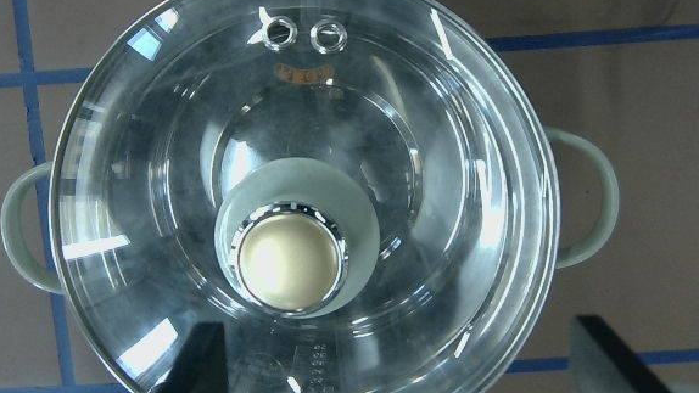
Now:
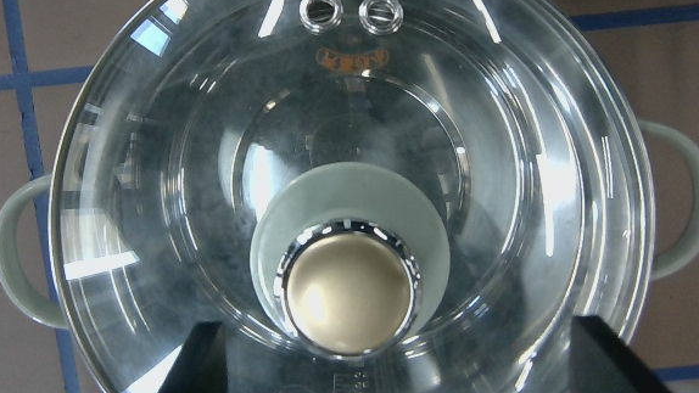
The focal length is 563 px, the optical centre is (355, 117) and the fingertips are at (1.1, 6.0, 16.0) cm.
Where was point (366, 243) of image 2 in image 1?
[307, 222]
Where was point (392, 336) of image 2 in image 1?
[324, 297]
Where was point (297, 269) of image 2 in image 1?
[248, 241]
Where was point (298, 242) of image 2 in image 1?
[251, 219]
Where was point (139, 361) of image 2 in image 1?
[130, 333]
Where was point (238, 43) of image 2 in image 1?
[212, 57]
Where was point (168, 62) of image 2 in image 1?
[153, 71]
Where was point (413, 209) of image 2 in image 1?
[349, 198]
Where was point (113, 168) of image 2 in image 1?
[105, 158]
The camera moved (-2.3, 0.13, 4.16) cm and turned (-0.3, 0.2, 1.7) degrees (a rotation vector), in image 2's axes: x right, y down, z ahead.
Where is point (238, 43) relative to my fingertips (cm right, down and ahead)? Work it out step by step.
Same point in image 1: (212, 57)
Lens distortion: small
Without the rotation = (212, 57) rotated by (0.3, -0.2, -1.7) degrees = (208, 58)
Shift in x = 208 - 238 = -30 px
Pixels from centre = 208 - 355 = -147 px
Depth = (focal length * move right - pixels from centre * move ahead) / shift = (563 * (-2.3) - (-147) * 4.16) / (-30) = (-1294.9 - (-611.52)) / (-30) = -683.38 / (-30) = 22.8 cm
Right of the camera = (x - centre x) * depth / focal length = (238 - 355) * 22.8 / 563 = -4.7 cm
Down from the camera = (y - centre y) * depth / focal length = (43 - 117) * 22.8 / 563 = -3.0 cm
Offset = (right, down, depth) - fingertips = (-4.7, -3.0, 22.8) - (1.1, 6.0, 16.0) = (-5.8, -9.0, 6.8) cm
Is that point where the fingertips would close? no
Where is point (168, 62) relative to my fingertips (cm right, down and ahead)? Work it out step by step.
Same point in image 1: (153, 71)
Lens distortion: small
Without the rotation = (153, 71) rotated by (0.3, -0.2, -1.7) degrees = (149, 74)
Shift in x = 149 - 168 = -19 px
Pixels from centre = 149 - 355 = -206 px
Depth = (focal length * move right - pixels from centre * move ahead) / shift = (563 * (-2.3) - (-206) * 4.16) / (-19) = (-1294.9 - (-856.96)) / (-19) = -437.94 / (-19) = 23.0 cm
Right of the camera = (x - centre x) * depth / focal length = (168 - 355) * 23.0 / 563 = -7.6 cm
Down from the camera = (y - centre y) * depth / focal length = (62 - 117) * 23.0 / 563 = -2.2 cm
Offset = (right, down, depth) - fingertips = (-7.6, -2.2, 23.0) - (1.1, 6.0, 16.0) = (-8.7, -8.2, 7.0) cm
Is that point where the fingertips would close? no
